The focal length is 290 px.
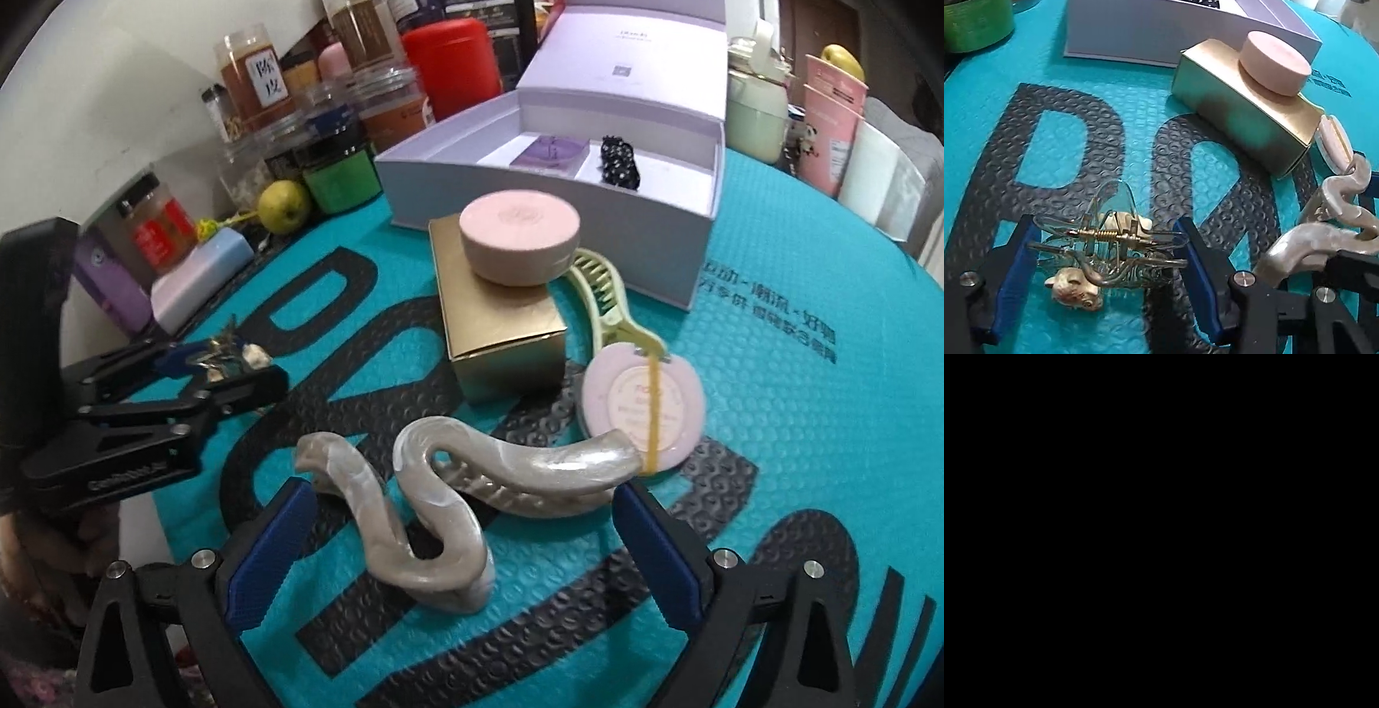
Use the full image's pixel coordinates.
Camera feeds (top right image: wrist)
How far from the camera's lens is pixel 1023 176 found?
0.469ft

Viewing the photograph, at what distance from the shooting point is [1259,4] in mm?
310

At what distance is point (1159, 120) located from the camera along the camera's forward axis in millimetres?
193

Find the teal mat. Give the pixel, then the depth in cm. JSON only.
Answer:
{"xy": [1056, 89], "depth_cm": 18.5}

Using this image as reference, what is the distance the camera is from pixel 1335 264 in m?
0.124

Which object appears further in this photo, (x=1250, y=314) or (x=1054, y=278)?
(x=1054, y=278)

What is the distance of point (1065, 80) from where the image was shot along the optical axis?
192mm

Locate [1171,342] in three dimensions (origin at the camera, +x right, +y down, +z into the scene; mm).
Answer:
(8, 73, 116)

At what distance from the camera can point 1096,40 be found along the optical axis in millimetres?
200

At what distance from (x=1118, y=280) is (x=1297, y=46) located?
236 millimetres

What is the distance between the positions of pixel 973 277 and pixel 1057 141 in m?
0.105

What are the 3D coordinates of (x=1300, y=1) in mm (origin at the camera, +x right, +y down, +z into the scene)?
(300, -332, 468)

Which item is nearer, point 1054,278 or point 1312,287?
point 1054,278

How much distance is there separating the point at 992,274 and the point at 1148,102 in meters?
0.154

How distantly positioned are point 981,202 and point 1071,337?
80 mm

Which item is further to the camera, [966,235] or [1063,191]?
[1063,191]

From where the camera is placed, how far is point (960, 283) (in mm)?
66

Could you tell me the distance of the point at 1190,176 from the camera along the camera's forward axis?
17.2cm
